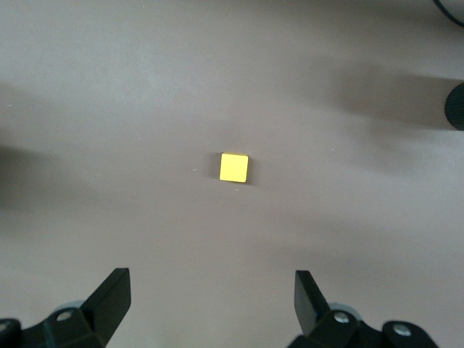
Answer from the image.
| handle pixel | No handle in view |
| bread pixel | Not visible |
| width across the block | 2.1 inches |
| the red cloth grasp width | Not in view |
